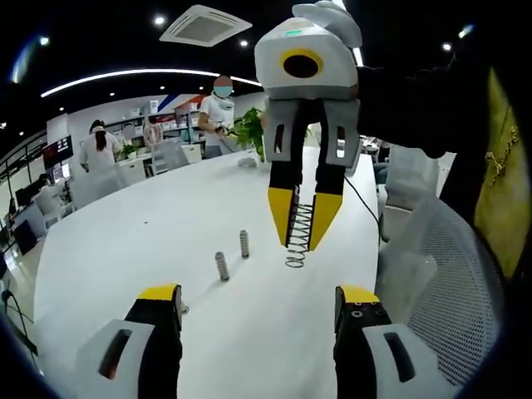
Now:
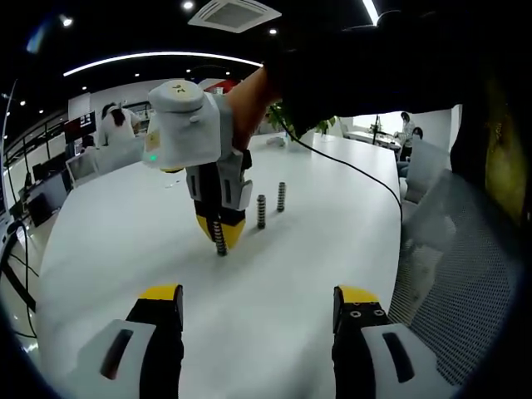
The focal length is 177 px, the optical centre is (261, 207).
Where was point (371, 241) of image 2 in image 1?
[343, 283]
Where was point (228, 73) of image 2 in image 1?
[201, 88]
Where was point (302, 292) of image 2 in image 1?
[265, 350]
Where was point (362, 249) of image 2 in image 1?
[331, 296]
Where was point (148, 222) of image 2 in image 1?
[120, 274]
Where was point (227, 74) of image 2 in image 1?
[200, 89]
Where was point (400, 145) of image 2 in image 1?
[377, 147]
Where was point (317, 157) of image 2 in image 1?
hidden
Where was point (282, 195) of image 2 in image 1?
[244, 242]
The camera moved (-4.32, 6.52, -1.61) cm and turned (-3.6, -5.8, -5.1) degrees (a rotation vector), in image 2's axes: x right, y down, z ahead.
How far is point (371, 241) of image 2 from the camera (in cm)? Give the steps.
Match in image 1: (343, 283)
Lens distortion: too large to triangulate
Estimated depth ~ 26.5 cm
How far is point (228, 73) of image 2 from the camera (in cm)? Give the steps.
Match in image 1: (201, 88)
Lens distortion: too large to triangulate
Estimated depth ~ 453.2 cm
